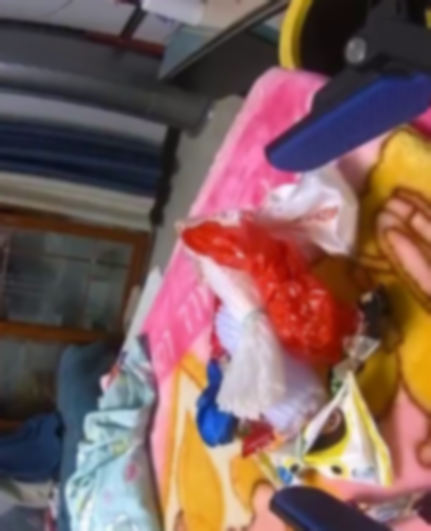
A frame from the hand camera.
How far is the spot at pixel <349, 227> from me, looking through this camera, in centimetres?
Depth: 24 centimeters.
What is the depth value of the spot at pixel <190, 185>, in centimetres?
214 centimeters, roughly.
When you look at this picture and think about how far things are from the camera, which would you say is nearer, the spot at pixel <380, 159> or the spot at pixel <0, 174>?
The spot at pixel <380, 159> sits closer.
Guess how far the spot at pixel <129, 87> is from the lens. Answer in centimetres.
Depth: 184 centimeters.
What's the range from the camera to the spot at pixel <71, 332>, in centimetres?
Somewhere near 256 centimeters.
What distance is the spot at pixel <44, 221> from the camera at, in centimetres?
234 centimeters.
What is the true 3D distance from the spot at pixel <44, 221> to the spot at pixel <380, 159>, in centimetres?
The distance is about 242 centimeters.
